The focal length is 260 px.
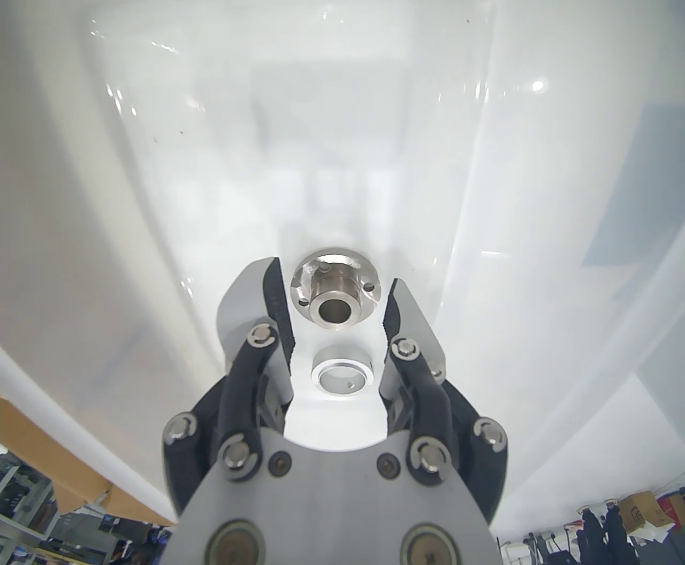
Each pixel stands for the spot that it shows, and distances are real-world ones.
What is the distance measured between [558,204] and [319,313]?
0.466ft

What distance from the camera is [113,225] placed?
0.480 ft

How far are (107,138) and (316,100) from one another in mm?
108

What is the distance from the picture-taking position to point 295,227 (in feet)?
0.475

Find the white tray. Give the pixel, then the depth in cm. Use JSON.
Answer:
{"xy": [161, 214], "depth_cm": 14.4}

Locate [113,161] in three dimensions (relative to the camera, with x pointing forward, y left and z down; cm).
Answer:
(12.8, 11.7, -6.6)

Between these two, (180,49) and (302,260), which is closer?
(180,49)

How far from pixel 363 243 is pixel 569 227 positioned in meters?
0.115

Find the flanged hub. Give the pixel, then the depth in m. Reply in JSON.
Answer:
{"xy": [335, 296], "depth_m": 0.139}

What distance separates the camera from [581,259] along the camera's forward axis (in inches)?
5.76

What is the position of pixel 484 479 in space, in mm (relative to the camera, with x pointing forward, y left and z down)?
(63, -39, 50)

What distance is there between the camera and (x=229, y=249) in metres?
0.155

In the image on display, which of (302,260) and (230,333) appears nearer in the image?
(230,333)

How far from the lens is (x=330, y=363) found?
0.631 feet

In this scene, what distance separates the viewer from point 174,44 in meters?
0.100

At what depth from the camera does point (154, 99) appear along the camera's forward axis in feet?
0.368

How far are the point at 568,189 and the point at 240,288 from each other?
0.554 feet

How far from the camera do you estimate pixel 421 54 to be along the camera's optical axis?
10.0 cm
